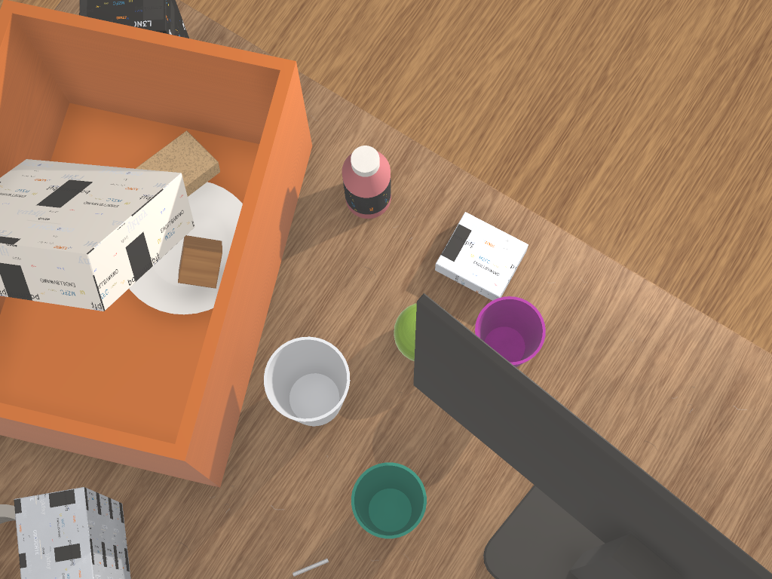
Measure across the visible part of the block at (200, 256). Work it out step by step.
Physical size: about 5.1 cm
Endpoints: (196, 285), (204, 238)
Size in the image = sqrt((204 - 196)^2 + (285 - 238)^2) = 48 px
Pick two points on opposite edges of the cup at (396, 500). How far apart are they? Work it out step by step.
Physical size: about 7.3 cm
Endpoints: (351, 500), (426, 500)
Size in the image = 426 - 351 = 75 px
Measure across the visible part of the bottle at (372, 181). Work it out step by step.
Physical size: about 5.0 cm
Endpoints: (343, 183), (390, 181)
Size in the image = sqrt((390 - 343)^2 + (183 - 181)^2) = 47 px
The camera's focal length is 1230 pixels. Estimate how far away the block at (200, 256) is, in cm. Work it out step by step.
Distance = focal length * physical size / size in the image = 1230 * 5.1 / 48 = 130.7 cm
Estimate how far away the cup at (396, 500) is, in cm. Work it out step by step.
Distance = focal length * physical size / size in the image = 1230 * 7.3 / 75 = 119.7 cm
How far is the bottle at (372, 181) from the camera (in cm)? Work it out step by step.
Distance = focal length * physical size / size in the image = 1230 * 5.0 / 47 = 130.9 cm
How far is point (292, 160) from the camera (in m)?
1.300
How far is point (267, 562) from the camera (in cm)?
128.9
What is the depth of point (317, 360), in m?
1.296
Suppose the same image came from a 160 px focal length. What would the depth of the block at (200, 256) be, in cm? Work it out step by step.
Distance = focal length * physical size / size in the image = 160 * 5.1 / 48 = 17.0 cm
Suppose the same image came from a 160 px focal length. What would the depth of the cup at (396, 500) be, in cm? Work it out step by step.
Distance = focal length * physical size / size in the image = 160 * 7.3 / 75 = 15.6 cm
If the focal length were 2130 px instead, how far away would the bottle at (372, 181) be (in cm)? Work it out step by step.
Distance = focal length * physical size / size in the image = 2130 * 5.0 / 47 = 226.6 cm
